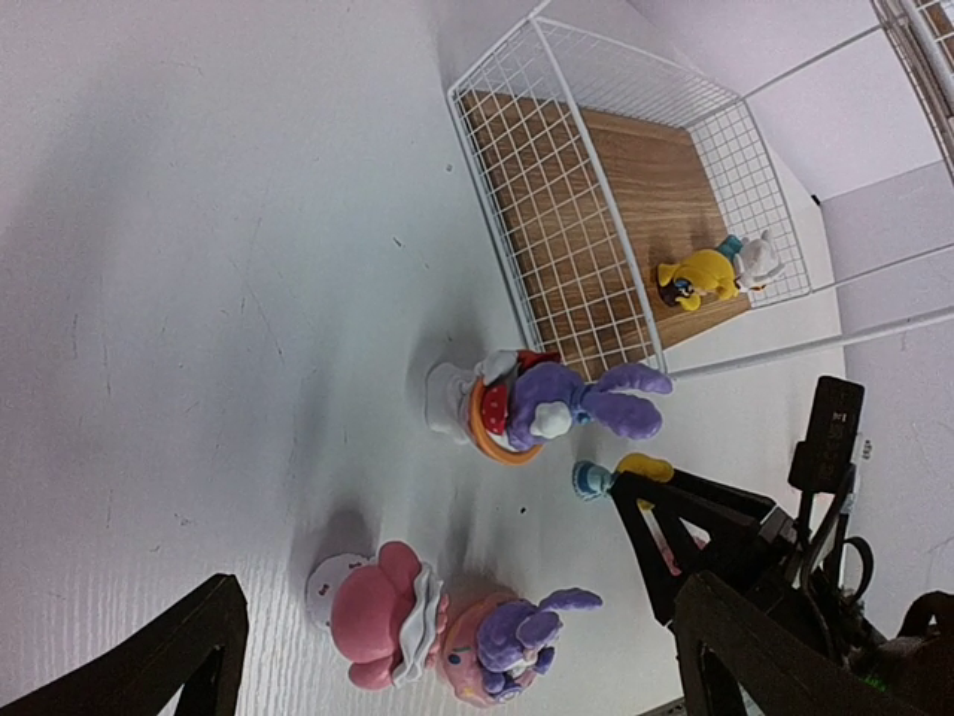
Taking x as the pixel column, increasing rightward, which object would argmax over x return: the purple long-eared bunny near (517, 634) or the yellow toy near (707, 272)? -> the yellow toy
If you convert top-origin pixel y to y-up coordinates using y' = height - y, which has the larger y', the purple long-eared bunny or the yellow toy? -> the yellow toy
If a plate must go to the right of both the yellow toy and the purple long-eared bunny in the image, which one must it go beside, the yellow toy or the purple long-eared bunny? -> the yellow toy
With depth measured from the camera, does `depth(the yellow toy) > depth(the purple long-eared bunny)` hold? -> yes
